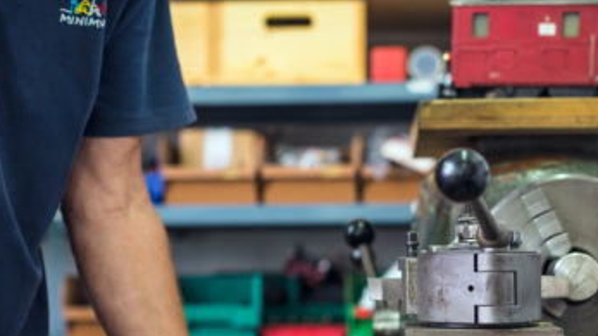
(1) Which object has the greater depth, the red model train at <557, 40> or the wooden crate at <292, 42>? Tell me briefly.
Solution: the wooden crate
